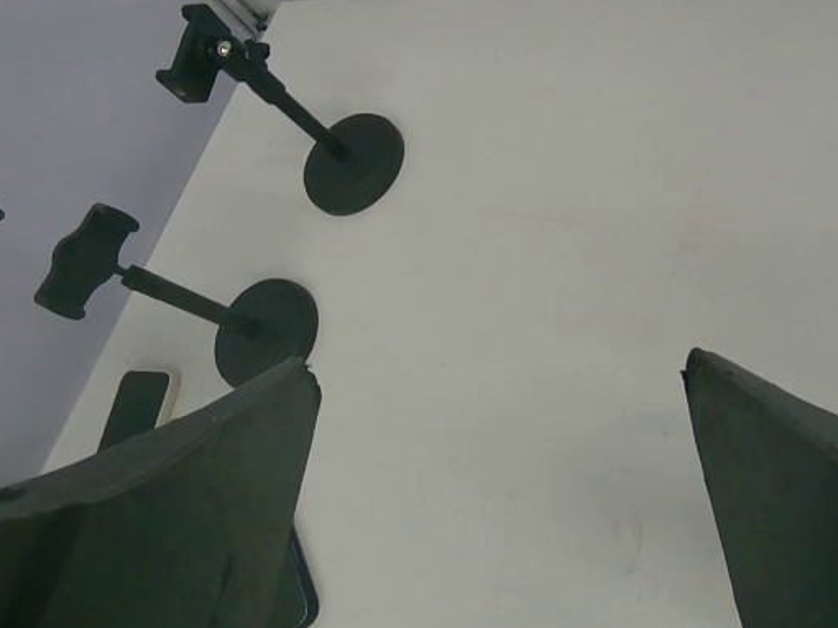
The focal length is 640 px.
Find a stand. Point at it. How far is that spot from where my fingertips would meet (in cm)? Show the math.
Where the fingertips would meet: at (500, 368), depth ≈ 14.9 cm
Stand: at (268, 326), depth ≈ 59.8 cm
Ahead = object depth - fingertip depth = 59.8 - 14.9 = 44.9 cm
Right of the fingertips ≈ -22.1 cm
Down from the fingertips ≈ 1.3 cm
Total distance = √(ahead² + right² + down²) = √(44.9² + (-22.1)² + 1.3²) = 50.1 cm
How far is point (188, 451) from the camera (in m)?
0.09
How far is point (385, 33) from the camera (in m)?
0.71
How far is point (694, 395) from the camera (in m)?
0.14
